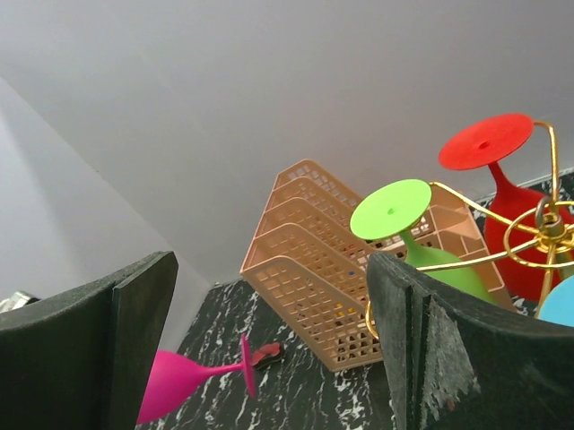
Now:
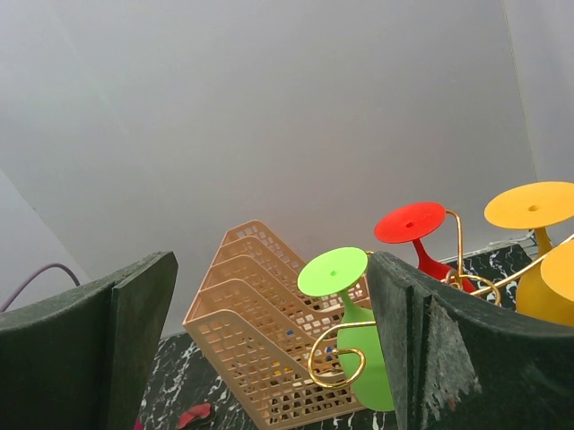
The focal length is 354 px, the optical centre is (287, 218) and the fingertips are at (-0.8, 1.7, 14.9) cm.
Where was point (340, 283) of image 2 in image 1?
[398, 223]
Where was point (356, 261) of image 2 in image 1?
[416, 196]
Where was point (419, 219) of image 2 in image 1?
[496, 138]
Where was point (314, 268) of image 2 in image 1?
[368, 207]
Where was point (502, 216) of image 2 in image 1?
out of view
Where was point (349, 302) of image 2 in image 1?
[411, 241]
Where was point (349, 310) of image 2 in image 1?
[411, 250]
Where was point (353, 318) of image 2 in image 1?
[417, 259]
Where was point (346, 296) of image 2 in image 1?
[408, 234]
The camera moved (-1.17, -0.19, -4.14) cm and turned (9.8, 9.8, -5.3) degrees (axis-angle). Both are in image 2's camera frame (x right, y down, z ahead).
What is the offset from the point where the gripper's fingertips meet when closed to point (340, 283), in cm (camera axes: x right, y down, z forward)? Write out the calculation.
In image 1: (398, 223)
Lens distortion: small
Without the rotation = (398, 223) rotated by (-9.8, -9.8, 5.3) degrees = (332, 290)
Disparity in x = 332 − 340 = -8 px, too small to triangulate
Estimated depth ≈ 32.8 cm
Right of the camera = (x − centre x) × depth ÷ focal length = (340 − 287) × 32.8 ÷ 354 = 4.9 cm
Down from the camera = (y − centre y) × depth ÷ focal length = (283 − 218) × 32.8 ÷ 354 = 6.0 cm
Offset = (right, down, depth) − fingertips = (4.9, 6.0, 32.8) − (-0.8, 1.7, 14.9) = (5.7, 4.3, 17.9) cm
Between the fingers? no
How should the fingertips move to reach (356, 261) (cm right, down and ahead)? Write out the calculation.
In image 1: (416, 196)
Lens distortion: small
Without the rotation = (416, 196) rotated by (-9.8, -9.8, 5.3) degrees = (350, 265)
Disparity in x = 350 − 356 = -6 px, too small to triangulate
Estimated depth ≈ 34.6 cm
Right of the camera = (x − centre x) × depth ÷ focal length = (356 − 287) × 34.6 ÷ 354 = 6.7 cm
Down from the camera = (y − centre y) × depth ÷ focal length = (261 − 218) × 34.6 ÷ 354 = 4.2 cm
Offset = (right, down, depth) − fingertips = (6.7, 4.2, 34.6) − (-0.8, 1.7, 14.9) = (7.5, 2.5, 19.7) cm
Between the fingers? no
